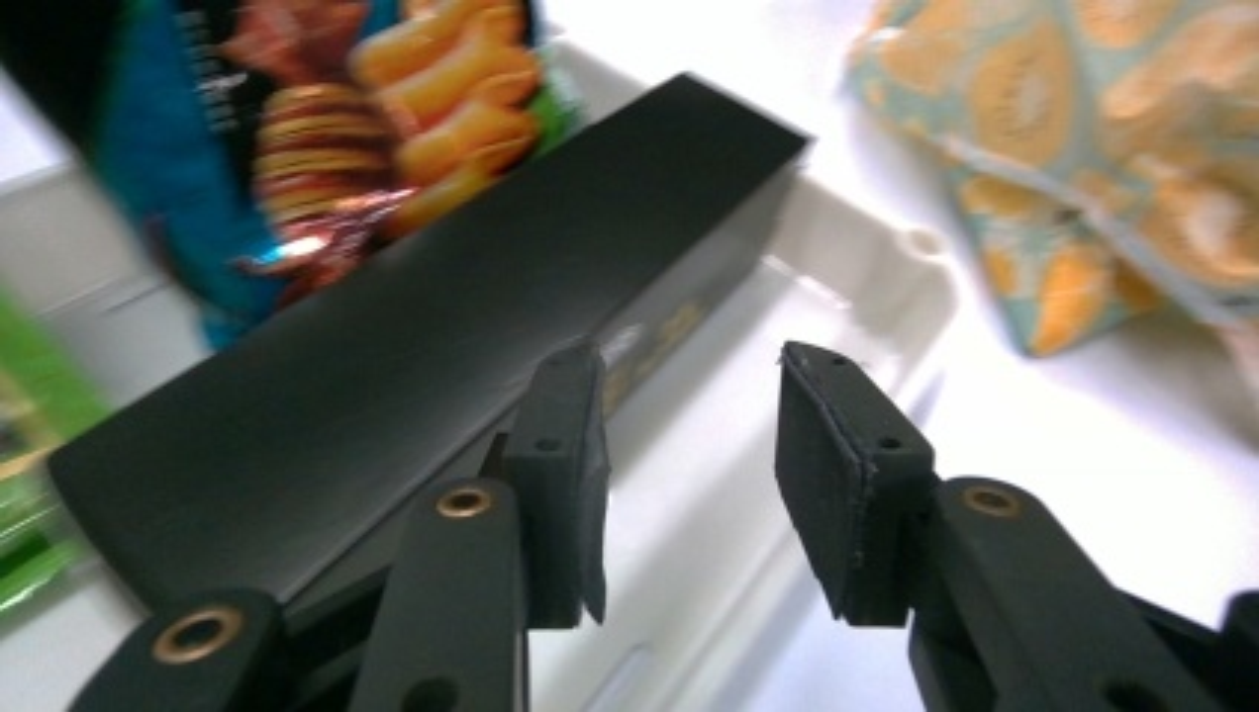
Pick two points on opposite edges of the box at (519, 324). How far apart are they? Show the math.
Real span: about 17.6 cm
Endpoints: (116, 569), (794, 159)
Span in pixels = sqrt((794 - 116)^2 + (569 - 159)^2) = 792 px
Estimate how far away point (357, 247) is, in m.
0.153
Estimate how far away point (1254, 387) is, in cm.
20.3
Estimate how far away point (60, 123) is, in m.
0.125
